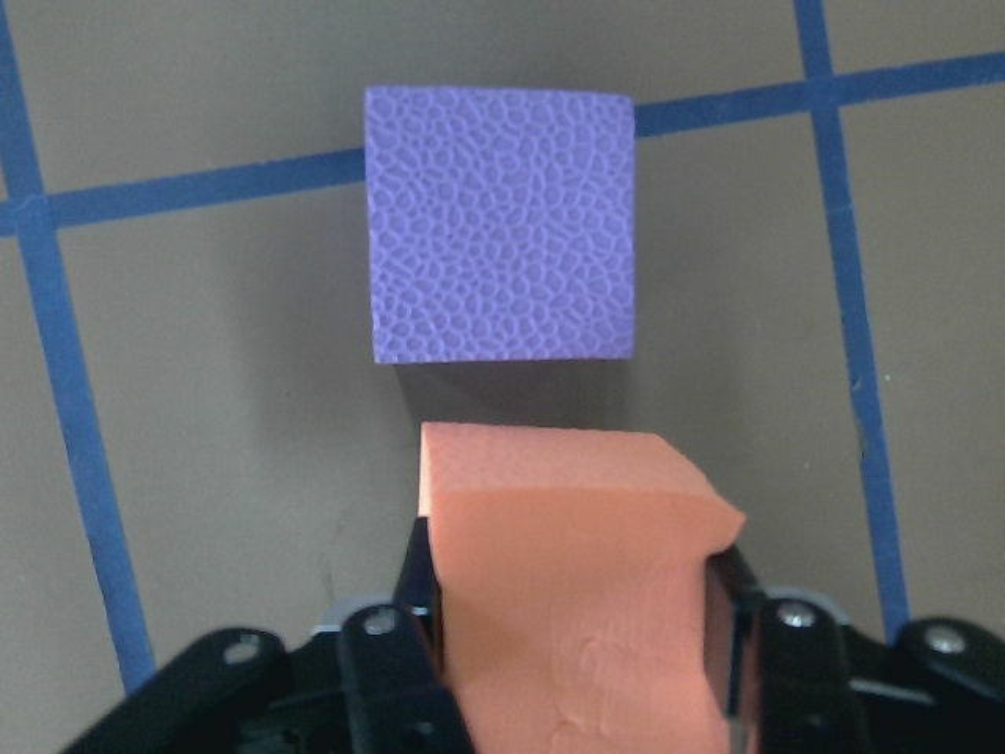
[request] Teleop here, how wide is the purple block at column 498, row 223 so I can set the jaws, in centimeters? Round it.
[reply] Looks like 6 cm.
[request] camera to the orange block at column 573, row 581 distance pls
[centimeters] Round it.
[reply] Its depth is about 13 cm.
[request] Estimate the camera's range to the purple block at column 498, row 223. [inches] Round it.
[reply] Maybe 6 in.
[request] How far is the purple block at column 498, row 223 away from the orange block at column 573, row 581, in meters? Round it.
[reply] About 0.08 m apart.
